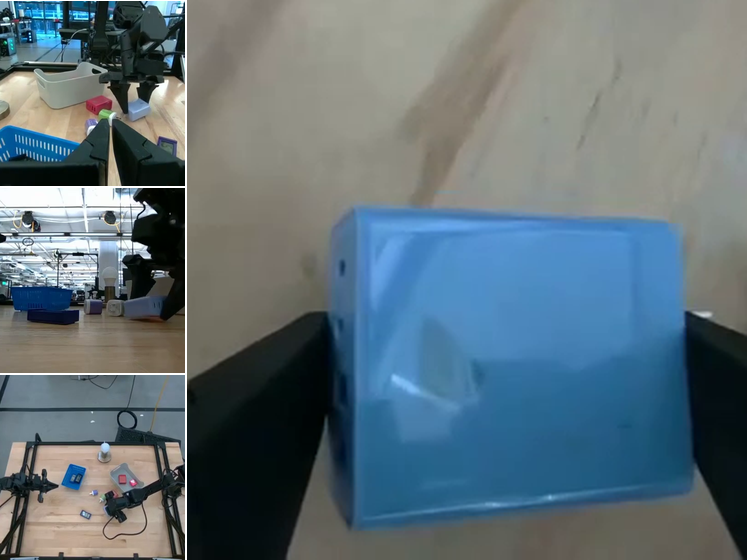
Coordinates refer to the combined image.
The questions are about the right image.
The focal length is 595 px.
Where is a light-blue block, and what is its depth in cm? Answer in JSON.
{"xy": [498, 357], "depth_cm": 8.2}
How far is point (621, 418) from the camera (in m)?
0.09
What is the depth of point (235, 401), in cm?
7.0
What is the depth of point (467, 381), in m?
0.08
